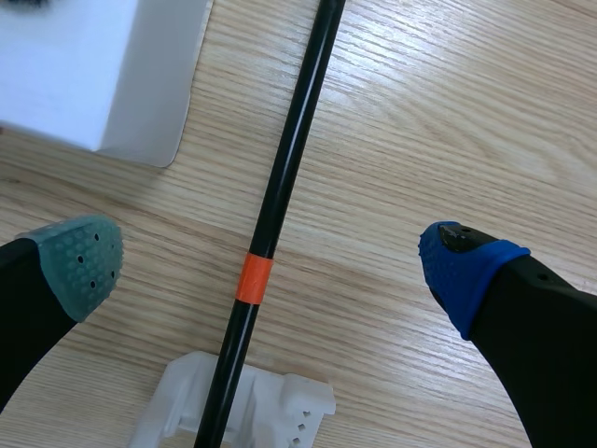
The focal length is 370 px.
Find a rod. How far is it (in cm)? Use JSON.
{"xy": [312, 75], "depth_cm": 16.8}
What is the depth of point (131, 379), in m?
0.188
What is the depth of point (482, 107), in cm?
19.0
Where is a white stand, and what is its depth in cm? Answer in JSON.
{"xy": [278, 411], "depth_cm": 17.1}
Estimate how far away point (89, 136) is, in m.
0.099
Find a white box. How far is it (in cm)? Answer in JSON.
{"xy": [96, 72], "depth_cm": 9.7}
